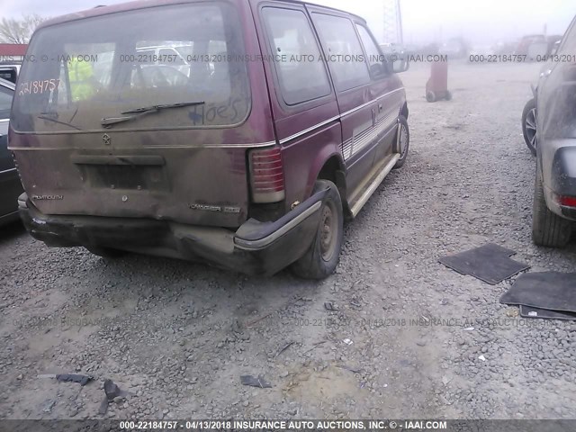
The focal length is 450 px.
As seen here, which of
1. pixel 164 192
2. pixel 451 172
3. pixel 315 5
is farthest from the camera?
pixel 451 172

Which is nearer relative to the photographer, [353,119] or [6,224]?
[353,119]

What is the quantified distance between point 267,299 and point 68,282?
5.53 ft

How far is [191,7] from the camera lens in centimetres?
258

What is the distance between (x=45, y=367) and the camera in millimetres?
2705

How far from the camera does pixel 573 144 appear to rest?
3076 mm

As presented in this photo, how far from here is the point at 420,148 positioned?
7211 mm

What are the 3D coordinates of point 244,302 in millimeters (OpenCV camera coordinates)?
(-311, 618, 3211)

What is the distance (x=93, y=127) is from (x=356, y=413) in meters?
2.22

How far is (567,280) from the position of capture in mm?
3143

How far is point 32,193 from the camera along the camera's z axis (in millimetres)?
3111

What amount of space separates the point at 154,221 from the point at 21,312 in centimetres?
137

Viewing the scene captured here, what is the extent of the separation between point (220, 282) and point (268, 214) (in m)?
1.01

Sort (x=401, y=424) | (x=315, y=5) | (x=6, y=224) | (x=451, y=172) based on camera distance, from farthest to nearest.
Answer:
(x=451, y=172)
(x=6, y=224)
(x=315, y=5)
(x=401, y=424)

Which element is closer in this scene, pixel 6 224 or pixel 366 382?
pixel 366 382

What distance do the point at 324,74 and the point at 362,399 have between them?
2310mm

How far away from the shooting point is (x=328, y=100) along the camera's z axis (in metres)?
3.33

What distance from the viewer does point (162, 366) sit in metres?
2.64

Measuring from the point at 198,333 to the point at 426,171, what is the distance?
411 centimetres

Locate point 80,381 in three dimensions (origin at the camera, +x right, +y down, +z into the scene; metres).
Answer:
(-1.18, 0.94, 2.56)

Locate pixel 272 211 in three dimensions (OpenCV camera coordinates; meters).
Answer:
(-0.09, -0.03, 2.68)

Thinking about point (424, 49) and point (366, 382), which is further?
point (424, 49)

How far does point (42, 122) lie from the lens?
9.59ft
